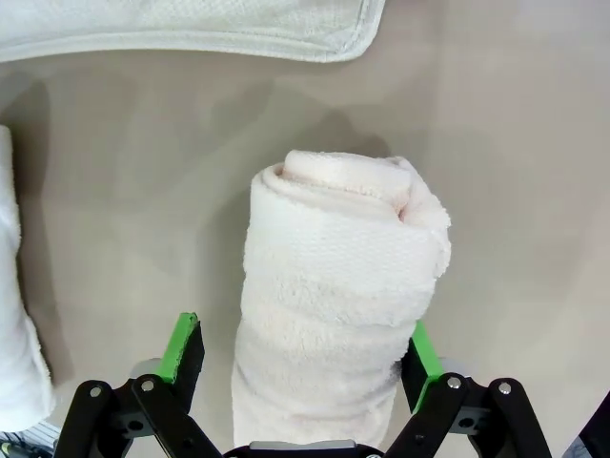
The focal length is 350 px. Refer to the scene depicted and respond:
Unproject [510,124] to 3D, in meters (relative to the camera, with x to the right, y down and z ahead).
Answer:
(0.101, -0.055, 0.145)

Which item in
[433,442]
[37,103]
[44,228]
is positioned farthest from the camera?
[44,228]

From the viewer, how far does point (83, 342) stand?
19.5cm

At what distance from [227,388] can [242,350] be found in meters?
0.097

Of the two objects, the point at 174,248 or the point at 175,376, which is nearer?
the point at 175,376

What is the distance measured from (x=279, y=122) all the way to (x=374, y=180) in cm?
6.4

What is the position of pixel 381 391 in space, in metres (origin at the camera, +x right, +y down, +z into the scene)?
(0.029, 0.058, 0.119)

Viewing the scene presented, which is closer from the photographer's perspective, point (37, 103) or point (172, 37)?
point (172, 37)

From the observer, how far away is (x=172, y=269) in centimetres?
17.5

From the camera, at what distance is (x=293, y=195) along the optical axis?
10.2 centimetres

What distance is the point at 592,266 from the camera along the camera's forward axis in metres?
0.166

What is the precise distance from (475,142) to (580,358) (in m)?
0.187

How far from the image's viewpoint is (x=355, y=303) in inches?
4.02

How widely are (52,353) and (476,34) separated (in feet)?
1.102

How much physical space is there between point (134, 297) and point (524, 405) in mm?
193

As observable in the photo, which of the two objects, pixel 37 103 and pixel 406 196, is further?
pixel 37 103

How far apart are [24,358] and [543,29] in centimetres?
37.0

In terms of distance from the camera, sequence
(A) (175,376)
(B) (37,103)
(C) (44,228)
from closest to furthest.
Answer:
(A) (175,376) < (B) (37,103) < (C) (44,228)

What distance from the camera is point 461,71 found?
0.139 meters

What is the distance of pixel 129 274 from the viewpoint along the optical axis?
0.580ft

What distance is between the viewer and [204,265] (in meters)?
0.173

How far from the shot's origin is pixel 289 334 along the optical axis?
107 mm

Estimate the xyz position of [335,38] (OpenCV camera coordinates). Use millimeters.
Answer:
(12, -81, 126)
